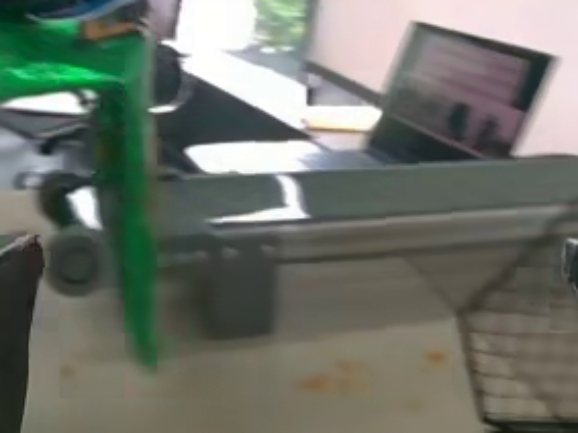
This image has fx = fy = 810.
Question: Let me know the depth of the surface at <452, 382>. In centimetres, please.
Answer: 46.4 centimetres

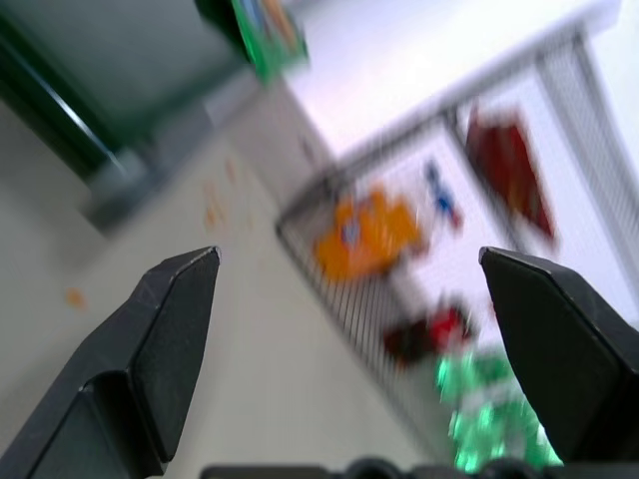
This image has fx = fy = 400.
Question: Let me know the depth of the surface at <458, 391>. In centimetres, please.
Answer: 60.6 centimetres

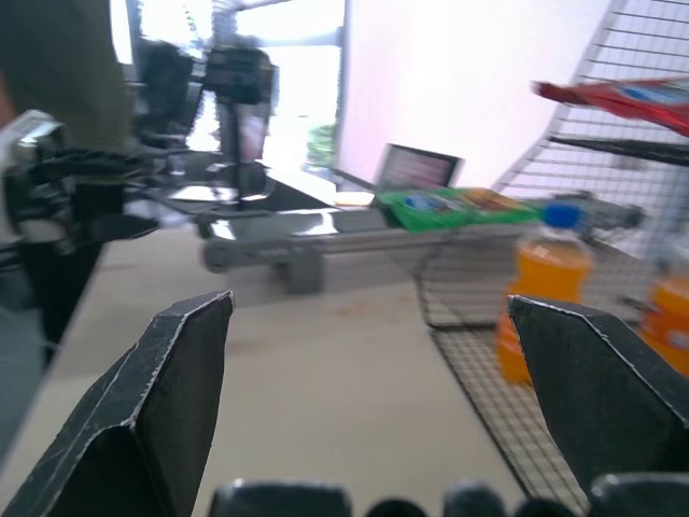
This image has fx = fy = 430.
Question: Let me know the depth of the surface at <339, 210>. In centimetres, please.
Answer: 58.5 centimetres

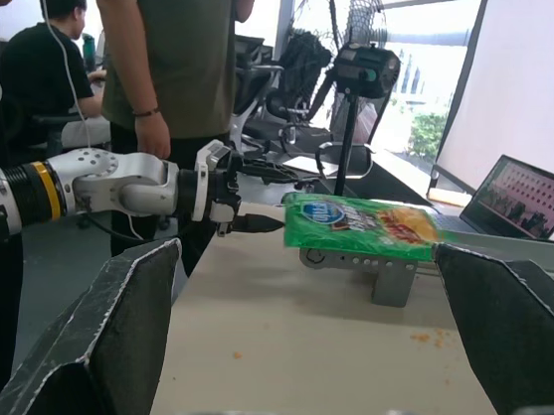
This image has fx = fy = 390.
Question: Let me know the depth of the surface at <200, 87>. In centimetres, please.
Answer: 94.2 centimetres

